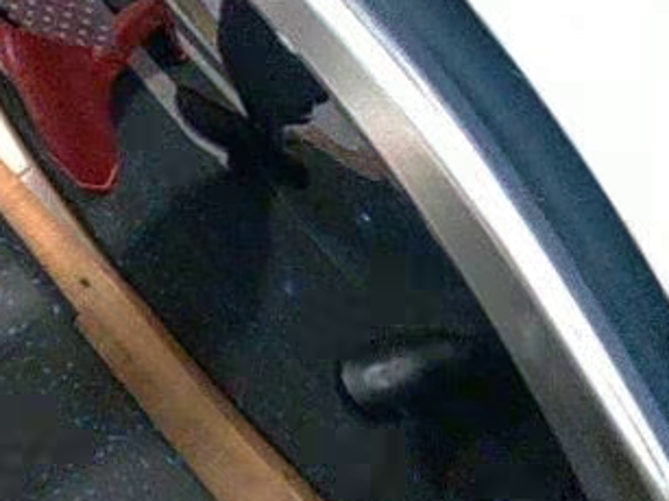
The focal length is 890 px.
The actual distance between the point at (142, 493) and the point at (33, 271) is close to 17.7 cm.
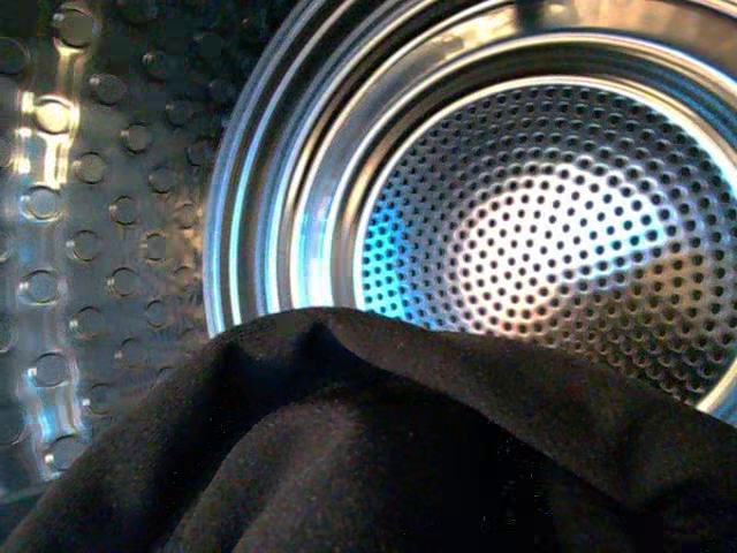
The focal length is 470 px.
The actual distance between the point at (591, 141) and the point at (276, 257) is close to 28.7 cm.
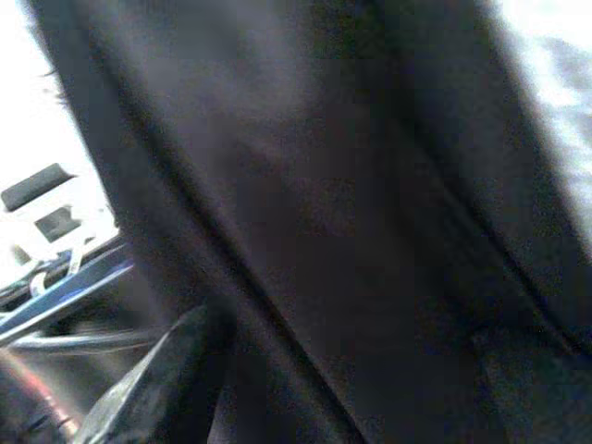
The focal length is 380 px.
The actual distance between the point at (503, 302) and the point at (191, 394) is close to 7.4 cm.
